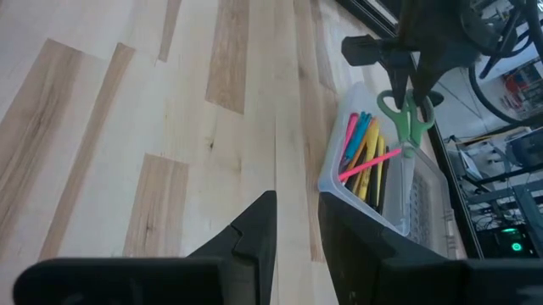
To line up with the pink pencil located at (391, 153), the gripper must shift right.
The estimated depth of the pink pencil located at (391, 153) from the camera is 41.1 cm.
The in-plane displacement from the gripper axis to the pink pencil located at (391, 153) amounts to 16.6 cm right and 8.8 cm down.
